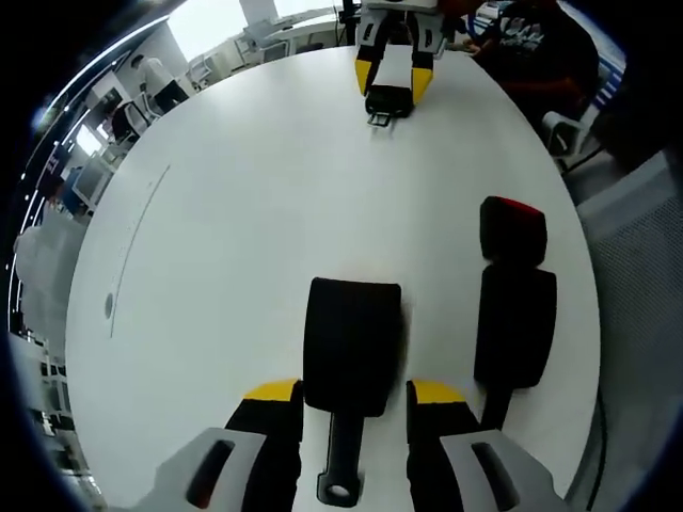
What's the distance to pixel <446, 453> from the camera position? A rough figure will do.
45 millimetres

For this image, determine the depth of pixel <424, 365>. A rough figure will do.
127 millimetres

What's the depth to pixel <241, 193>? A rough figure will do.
190 millimetres

